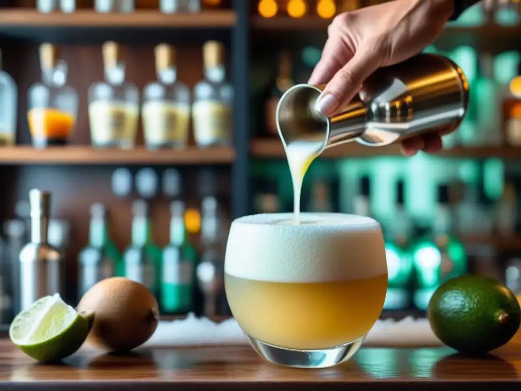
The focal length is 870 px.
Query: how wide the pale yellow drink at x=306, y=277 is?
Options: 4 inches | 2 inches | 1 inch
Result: 4 inches
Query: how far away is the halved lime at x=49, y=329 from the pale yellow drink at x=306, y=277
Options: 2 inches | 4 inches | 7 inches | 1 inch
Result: 7 inches
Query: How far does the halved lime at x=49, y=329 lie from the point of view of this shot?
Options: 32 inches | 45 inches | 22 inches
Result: 22 inches
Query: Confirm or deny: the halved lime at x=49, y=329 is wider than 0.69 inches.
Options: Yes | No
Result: Yes
